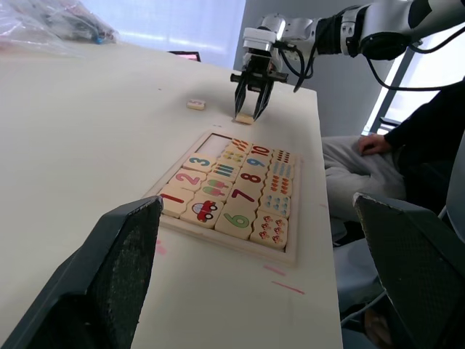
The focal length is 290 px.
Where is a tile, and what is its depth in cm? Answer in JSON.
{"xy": [236, 219], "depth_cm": 23.1}
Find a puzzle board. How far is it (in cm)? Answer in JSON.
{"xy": [229, 194], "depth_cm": 26.0}
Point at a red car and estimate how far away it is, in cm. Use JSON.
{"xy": [204, 210], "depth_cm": 23.3}
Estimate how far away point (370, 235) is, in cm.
9.2
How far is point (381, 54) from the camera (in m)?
0.422
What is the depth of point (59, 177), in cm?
23.2
